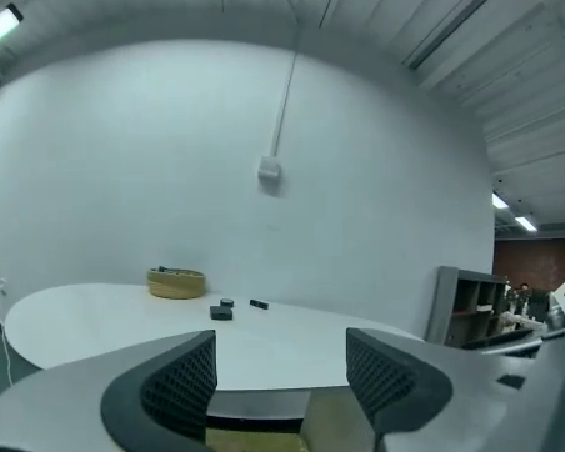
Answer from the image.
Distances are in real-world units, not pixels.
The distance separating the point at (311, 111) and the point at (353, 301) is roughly 1008mm.
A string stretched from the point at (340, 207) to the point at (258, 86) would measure 783mm.
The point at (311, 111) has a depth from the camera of 931mm.
